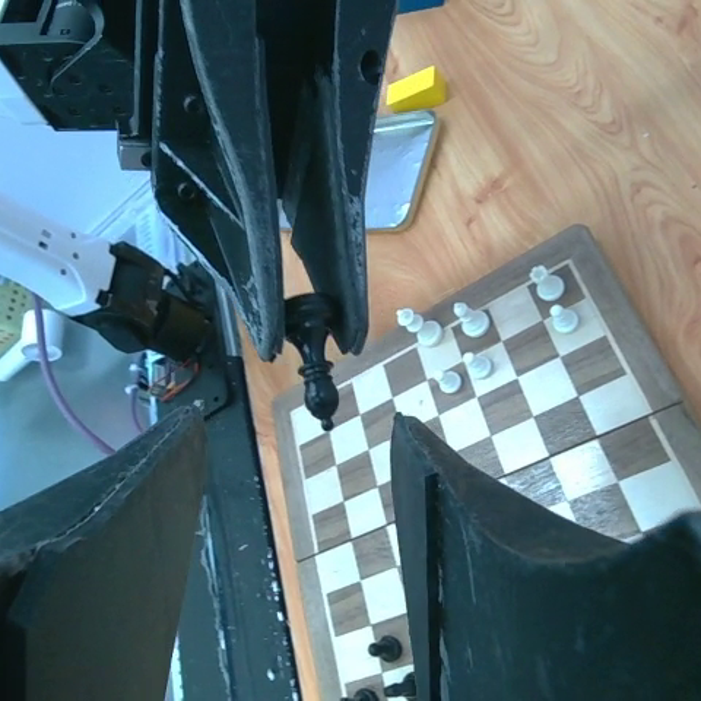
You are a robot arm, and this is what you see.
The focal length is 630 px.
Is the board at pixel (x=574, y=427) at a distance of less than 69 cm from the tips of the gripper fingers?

yes

